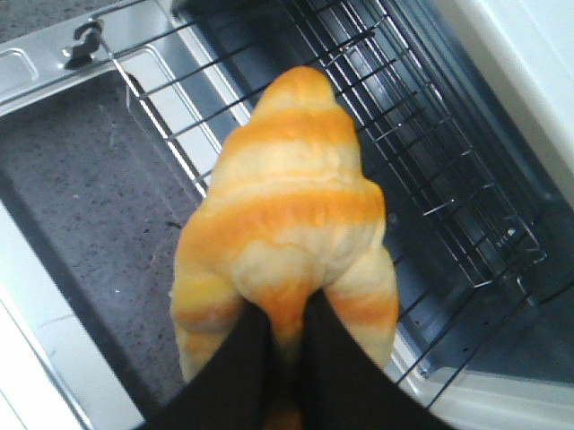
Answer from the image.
[request] Estimate how far from the lens point <316, 271> is.
[reply] 0.12 m.
[request] Is it point <236, 374> or point <27, 86> that's closer to the camera?
[reply] Point <236, 374>.
[request] What depth would a depth sensor at the camera report for point <239, 328>?
[reply] 0.09 m.
[request] For this image, determine the depth of point <353, 180>.
[reply] 0.13 m.
